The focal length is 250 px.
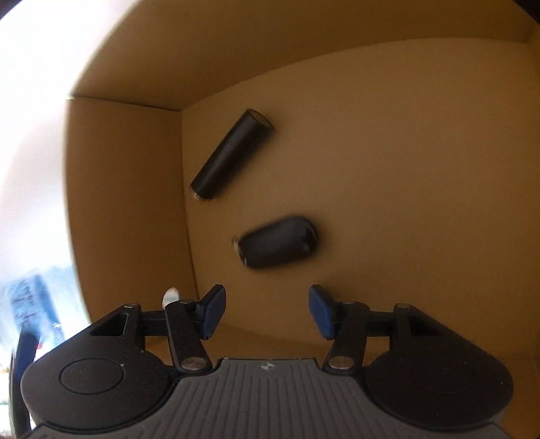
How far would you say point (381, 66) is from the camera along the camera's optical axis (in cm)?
11.3

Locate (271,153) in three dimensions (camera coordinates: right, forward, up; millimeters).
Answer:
(2, 163, 51)

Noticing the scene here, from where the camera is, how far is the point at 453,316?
0.115 metres

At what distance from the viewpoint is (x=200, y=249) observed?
21.5cm

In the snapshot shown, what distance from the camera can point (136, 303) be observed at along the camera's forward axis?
6.84 inches

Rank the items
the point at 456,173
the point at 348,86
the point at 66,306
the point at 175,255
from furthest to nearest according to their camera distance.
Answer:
the point at 66,306, the point at 175,255, the point at 348,86, the point at 456,173

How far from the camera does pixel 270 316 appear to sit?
0.186m

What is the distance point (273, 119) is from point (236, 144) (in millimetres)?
30

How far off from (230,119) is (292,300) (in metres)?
0.140

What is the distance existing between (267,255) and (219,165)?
2.73 inches

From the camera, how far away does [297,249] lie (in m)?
0.148

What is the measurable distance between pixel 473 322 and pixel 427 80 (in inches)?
5.69

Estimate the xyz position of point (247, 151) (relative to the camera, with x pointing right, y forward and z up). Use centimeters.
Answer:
(-1.4, 16.7, 5.4)

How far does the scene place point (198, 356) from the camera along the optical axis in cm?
6.0

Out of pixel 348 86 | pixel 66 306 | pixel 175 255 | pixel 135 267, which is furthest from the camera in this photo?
pixel 66 306

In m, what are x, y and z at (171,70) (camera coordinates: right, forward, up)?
(-0.063, 0.132, 0.104)

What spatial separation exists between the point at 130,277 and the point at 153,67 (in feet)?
0.497

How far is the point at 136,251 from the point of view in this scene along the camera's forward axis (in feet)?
0.580

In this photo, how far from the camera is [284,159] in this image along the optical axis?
159 millimetres

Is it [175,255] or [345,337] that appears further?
[175,255]

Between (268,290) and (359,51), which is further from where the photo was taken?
(268,290)

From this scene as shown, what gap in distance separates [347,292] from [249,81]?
0.160m

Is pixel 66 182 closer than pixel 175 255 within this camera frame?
Yes
